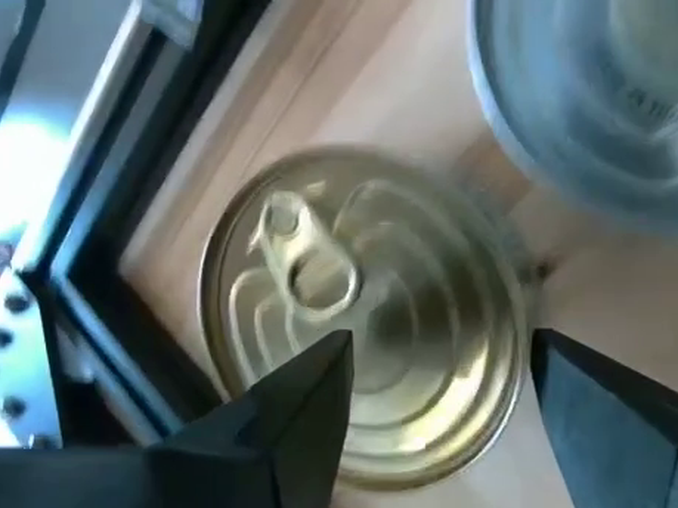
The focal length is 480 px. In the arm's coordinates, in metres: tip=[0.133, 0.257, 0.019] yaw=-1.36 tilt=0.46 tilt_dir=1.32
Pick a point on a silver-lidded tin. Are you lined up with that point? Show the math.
Silver-lidded tin: pixel (387, 325)
Where the gripper would land: (449, 353)
Error right in the picture ~ -0.014 m
Error up in the picture ~ 0.006 m
Picture right, in the arm's axes = (cos(yaw), sin(yaw)) = (cos(-1.36), sin(-1.36)) = (0.209, -0.978)
Picture up, in the arm's axes = (-sin(yaw), cos(yaw)) = (0.978, 0.209)
Move = error right * picture right + error up * picture up = -0.014 * (0.209, -0.978) + 0.006 * (0.978, 0.209) = (0.003, 0.015) m
Goal = tip + move = (0.133, 0.257) + (0.003, 0.015) = (0.136, 0.272) m
Length of the move = sqrt(0.003**2 + 0.015**2) = 0.015 m
Lined up (within 0.02 m)? 0.015 < 0.02, so yes
